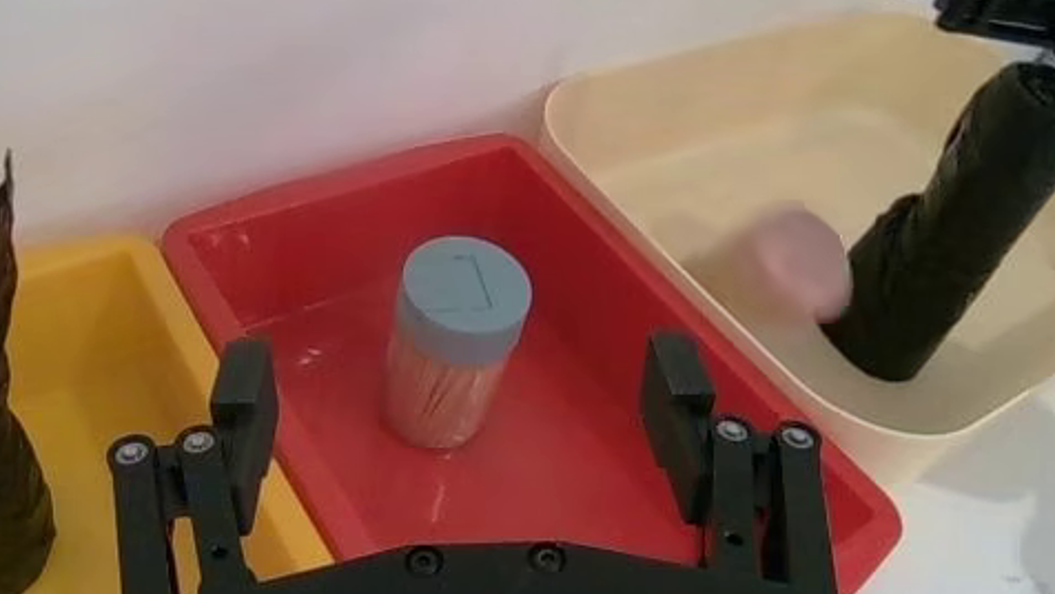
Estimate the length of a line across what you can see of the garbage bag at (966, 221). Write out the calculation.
Actual size ≈ 4.8 cm
Edges: (925, 190), (1008, 254)
Size in the image = √((1008 - 925)² + (254 - 190)²) = 105 px
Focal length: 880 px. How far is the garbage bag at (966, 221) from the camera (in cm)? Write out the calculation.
Depth = focal length × actual size / size in the image = 880 × 4.8 / 105 = 40.2 cm
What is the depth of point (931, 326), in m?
0.446
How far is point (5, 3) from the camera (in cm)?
27.4
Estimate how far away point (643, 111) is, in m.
0.525
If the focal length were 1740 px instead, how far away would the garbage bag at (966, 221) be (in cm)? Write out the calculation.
Depth = focal length × actual size / size in the image = 1740 × 4.8 / 105 = 79.5 cm
